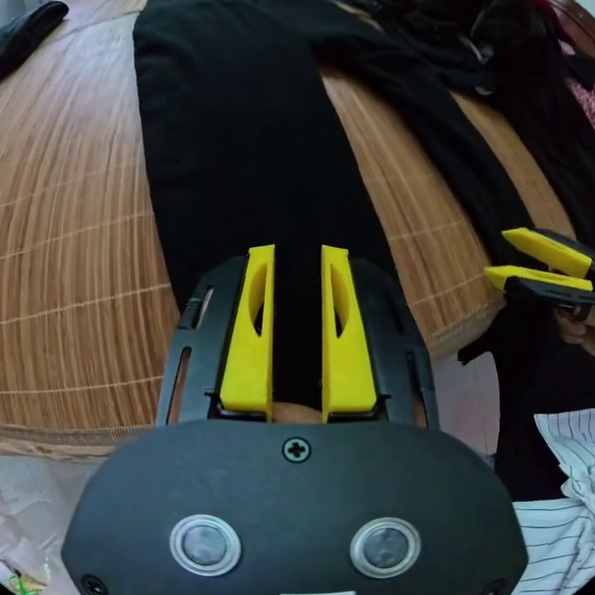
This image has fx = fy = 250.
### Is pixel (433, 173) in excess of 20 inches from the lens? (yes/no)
No

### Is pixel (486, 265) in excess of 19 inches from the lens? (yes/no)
No

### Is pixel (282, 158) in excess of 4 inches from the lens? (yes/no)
Yes

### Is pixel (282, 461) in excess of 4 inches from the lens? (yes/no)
No

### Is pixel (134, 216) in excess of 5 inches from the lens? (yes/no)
Yes

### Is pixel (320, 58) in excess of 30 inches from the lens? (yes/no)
No

